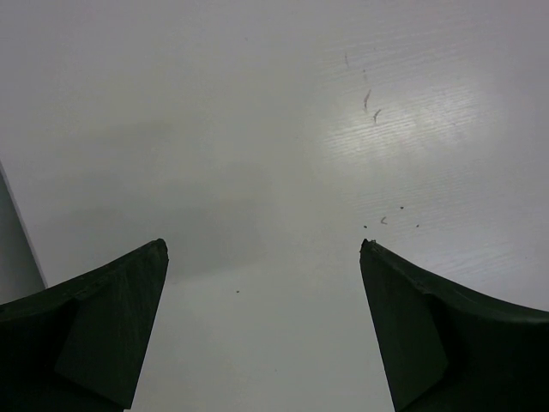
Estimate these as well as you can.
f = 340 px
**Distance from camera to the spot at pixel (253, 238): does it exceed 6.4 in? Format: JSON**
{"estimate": true}

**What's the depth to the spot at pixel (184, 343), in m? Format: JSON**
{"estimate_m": 0.353}

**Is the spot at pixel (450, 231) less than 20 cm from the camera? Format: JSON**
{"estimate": false}

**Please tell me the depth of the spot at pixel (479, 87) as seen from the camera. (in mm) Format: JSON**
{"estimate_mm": 310}

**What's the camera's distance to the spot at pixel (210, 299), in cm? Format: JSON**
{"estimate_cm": 34.4}

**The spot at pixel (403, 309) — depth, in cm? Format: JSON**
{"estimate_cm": 9.9}

